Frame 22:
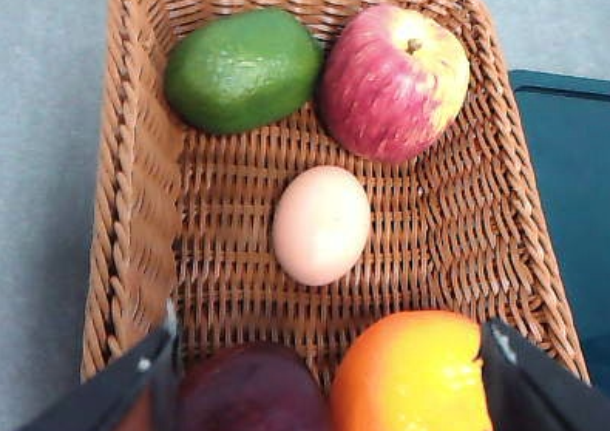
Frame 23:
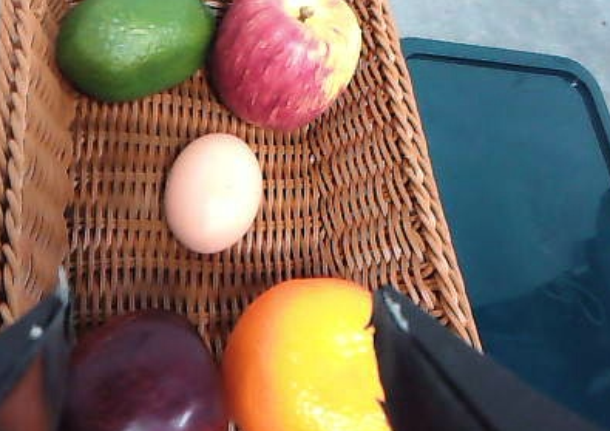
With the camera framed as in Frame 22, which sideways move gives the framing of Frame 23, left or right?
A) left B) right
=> B
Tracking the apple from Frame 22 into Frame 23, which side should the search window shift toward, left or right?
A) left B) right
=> A
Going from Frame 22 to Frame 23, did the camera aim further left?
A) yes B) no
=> B
